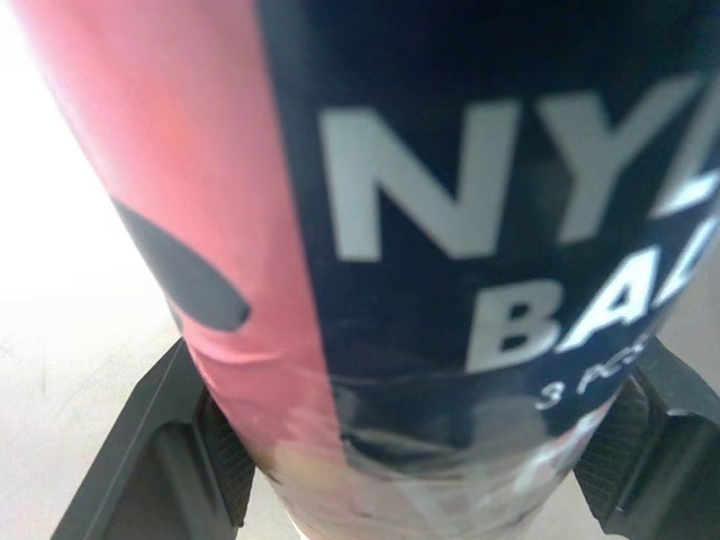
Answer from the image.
Which is closer to the camera if you compare the surface at (x=529, y=135) and the surface at (x=595, y=503)? Tell me briefly.
That would be the surface at (x=529, y=135).
For my depth test, please say which of the surface at (x=633, y=449) and the surface at (x=158, y=79) is the farther object. Tell me briefly.
The surface at (x=633, y=449) is the farther one.
Give me the depth of the surface at (x=101, y=478). No need to be exact. Tell me briefly.
It's roughly 5 cm from the lens.
Straight-line distance, the surface at (x=595, y=503) to the surface at (x=198, y=440)? No need to be exact. Tell me briefly.
6 cm
In this picture, how far from the camera is the surface at (x=198, y=440)? No need to be exact. Tell me briefly.
Estimated at 6 cm.
